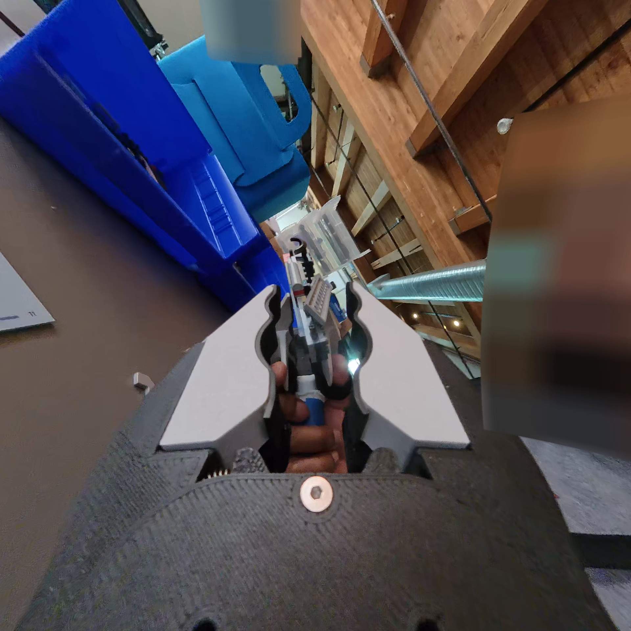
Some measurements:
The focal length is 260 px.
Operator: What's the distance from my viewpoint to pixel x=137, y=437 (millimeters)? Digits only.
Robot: 64
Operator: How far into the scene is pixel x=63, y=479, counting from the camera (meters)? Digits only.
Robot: 0.102
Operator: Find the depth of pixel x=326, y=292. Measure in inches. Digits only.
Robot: 8.1
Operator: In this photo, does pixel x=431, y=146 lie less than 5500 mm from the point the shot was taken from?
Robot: yes
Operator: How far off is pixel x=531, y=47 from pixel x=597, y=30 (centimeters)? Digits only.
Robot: 46.0
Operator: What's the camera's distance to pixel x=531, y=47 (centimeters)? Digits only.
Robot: 208.5
